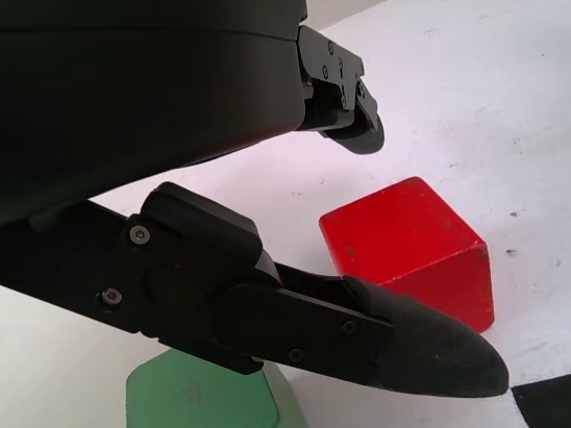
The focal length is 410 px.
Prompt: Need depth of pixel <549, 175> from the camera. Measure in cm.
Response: 21.0 cm

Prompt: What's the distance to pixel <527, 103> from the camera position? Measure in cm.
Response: 24.6 cm

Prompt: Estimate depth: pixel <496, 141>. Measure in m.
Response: 0.236 m

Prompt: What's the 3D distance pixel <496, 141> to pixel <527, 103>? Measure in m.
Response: 0.035 m

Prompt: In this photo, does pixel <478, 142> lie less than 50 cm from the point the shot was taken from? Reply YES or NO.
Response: YES

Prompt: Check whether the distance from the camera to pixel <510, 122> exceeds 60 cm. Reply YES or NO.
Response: NO

